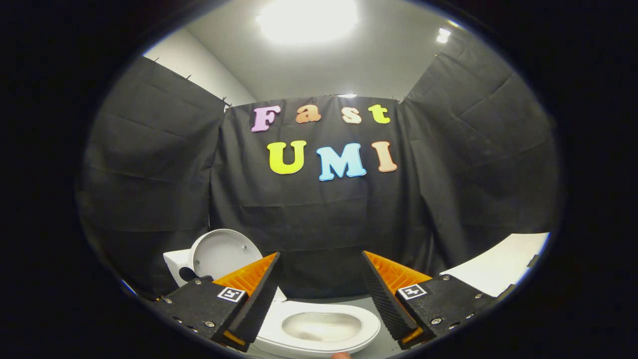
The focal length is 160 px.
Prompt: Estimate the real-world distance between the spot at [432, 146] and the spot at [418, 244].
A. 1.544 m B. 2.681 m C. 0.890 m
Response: C.

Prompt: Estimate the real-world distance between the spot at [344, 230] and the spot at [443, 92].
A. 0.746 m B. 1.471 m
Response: B.

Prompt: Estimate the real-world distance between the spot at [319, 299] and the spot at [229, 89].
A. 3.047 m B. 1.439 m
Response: A.

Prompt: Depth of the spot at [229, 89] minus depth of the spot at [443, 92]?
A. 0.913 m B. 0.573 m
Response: A.

